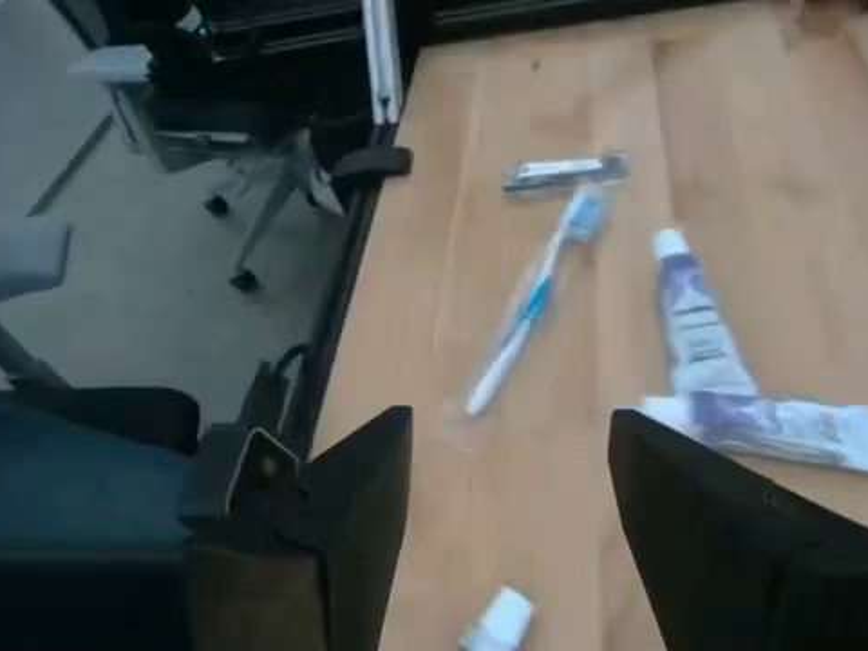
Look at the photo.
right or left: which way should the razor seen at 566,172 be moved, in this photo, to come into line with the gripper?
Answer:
left
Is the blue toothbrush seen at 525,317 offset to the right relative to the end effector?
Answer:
Yes.
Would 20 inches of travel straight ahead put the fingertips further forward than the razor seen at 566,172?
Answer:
Yes.
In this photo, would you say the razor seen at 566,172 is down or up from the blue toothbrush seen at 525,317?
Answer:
up
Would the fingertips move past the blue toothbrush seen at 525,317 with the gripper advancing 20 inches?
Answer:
Yes.
